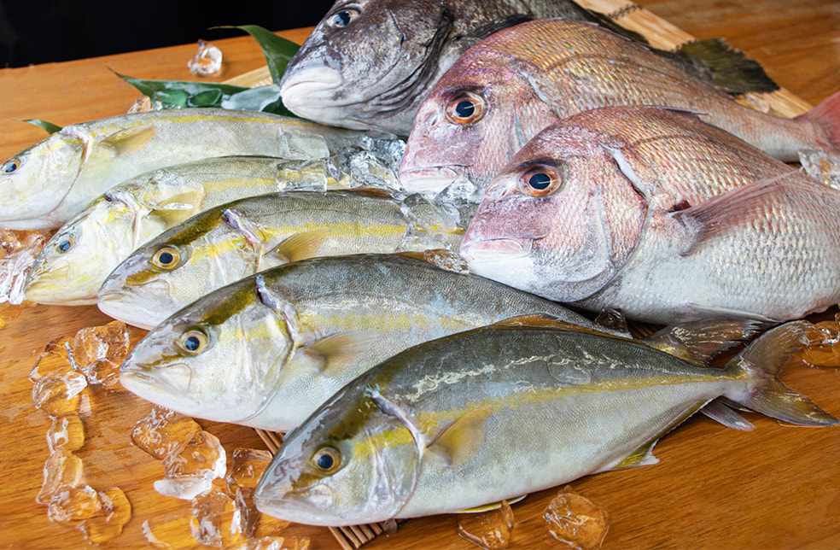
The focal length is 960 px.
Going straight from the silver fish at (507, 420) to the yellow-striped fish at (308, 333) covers 128 mm.
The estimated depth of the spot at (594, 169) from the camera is 631 mm.
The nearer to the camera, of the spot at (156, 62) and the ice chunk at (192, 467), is the ice chunk at (192, 467).
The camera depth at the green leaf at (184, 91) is 898 mm.
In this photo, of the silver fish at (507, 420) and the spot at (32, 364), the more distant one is the spot at (32, 364).
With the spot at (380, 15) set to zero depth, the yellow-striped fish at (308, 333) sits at -194 mm.
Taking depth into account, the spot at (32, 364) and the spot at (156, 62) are 456 mm apart.
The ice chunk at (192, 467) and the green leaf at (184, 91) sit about 418 mm from each other.
